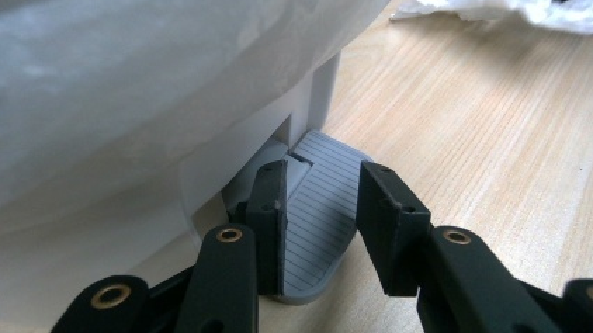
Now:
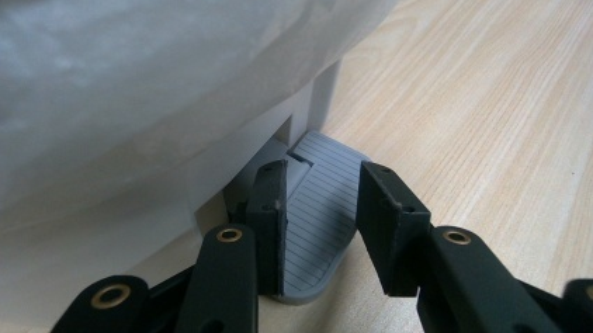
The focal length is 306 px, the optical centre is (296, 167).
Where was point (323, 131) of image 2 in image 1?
[324, 130]
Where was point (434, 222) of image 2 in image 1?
[436, 221]
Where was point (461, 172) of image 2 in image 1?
[465, 169]
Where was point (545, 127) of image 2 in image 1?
[552, 122]
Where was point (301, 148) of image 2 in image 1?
[302, 148]
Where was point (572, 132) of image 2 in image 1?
[580, 127]
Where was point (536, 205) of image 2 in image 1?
[542, 202]
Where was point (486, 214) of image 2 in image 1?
[491, 211]
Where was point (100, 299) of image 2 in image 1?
on the gripper
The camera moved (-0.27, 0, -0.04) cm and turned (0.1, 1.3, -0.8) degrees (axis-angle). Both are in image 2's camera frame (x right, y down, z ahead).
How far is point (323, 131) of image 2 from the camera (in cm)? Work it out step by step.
Same point in image 1: (324, 130)
Lens distortion: small
Corrected for the turn = (324, 130) rotated by (-0.1, -1.3, 0.8) degrees = (318, 131)
Shift in x = 318 − 323 = -5 px, too small to triangulate
Estimated depth ≈ 15.5 cm
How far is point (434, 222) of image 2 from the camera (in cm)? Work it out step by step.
Same point in image 1: (436, 221)
Lens distortion: small
Corrected for the turn = (436, 221) rotated by (-0.1, -1.3, 0.8) degrees = (427, 223)
Shift in x = 427 − 434 = -7 px, too small to triangulate
Estimated depth ≈ 12.7 cm
